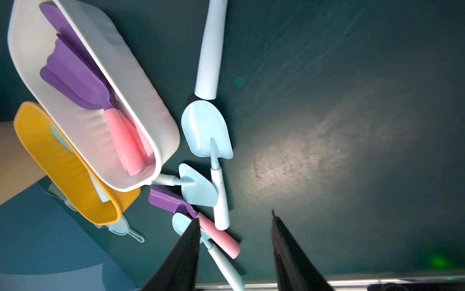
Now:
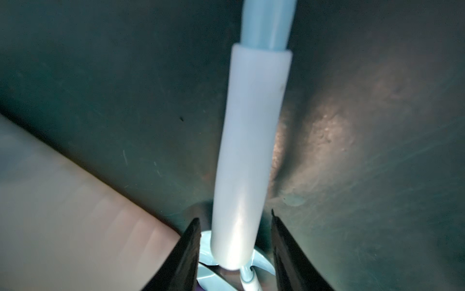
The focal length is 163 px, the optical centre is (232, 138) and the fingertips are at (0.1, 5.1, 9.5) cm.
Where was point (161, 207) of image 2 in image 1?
[172, 100]
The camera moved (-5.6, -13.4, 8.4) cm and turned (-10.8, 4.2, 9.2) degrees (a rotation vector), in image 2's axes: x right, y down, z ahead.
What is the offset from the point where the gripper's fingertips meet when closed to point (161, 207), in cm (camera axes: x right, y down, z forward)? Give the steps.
Match in image 1: (172, 100)
Lens distortion: small
Corrected for the turn = (172, 100) rotated by (10.8, -4.2, -9.2) degrees = (145, 76)
Shift in y = 76 - 207 = -131 px
Pixels from centre = 76 - 138 = -62 px
Depth = (focal length * move down - pixels from centre * move ahead) / shift = (163 * (-13.4) - (-62) * 8.4) / (-131) = (-2184.2 - (-520.8)) / (-131) = -1663.4 / (-131) = 12.7 cm
Right of the camera ≈ -5.5 cm
Down from the camera ≈ 5.0 cm
Offset = (right, down, depth) - fingertips = (-5.5, 5.0, 12.7) - (0.1, 5.1, 9.5) = (-5.6, -0.1, 3.2) cm
Is that point where the fingertips would close? no
